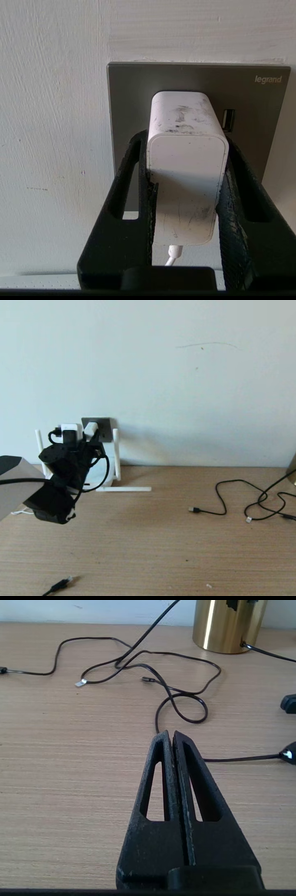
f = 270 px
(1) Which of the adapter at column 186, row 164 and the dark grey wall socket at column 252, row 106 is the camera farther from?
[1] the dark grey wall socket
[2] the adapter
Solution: 1
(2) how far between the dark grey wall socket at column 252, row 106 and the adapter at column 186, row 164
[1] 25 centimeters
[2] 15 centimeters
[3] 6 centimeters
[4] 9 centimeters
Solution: 3
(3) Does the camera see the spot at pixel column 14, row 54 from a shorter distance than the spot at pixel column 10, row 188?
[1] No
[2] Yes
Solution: 2
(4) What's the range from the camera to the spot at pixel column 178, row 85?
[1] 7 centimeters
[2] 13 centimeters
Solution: 2
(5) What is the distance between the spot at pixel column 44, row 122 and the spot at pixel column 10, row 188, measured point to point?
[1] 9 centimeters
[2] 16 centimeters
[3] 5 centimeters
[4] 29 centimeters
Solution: 3
